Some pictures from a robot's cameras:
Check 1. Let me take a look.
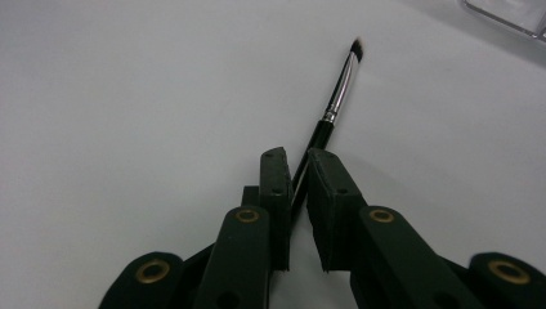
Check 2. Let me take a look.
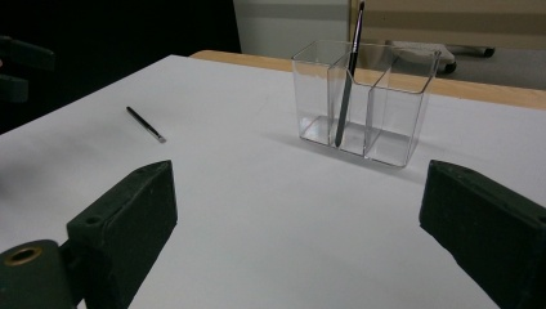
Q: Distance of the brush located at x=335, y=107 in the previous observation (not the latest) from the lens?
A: 13.0 cm
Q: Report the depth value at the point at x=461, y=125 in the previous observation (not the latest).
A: 12.7 cm
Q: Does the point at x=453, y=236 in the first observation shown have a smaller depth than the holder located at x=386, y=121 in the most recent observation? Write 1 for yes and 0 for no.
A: 1
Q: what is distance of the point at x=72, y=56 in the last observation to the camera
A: 116.0 cm
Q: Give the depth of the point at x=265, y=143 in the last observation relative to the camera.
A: 34.9 cm
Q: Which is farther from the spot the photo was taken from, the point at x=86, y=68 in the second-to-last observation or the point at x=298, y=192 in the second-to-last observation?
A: the point at x=86, y=68 in the second-to-last observation
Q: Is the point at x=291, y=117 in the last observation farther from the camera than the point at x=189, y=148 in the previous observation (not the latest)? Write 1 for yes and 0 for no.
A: 1
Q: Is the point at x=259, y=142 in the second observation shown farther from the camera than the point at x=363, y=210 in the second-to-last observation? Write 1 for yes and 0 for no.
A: 1
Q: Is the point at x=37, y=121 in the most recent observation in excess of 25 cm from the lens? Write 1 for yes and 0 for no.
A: 1
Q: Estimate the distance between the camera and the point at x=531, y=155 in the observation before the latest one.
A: 12.0 cm
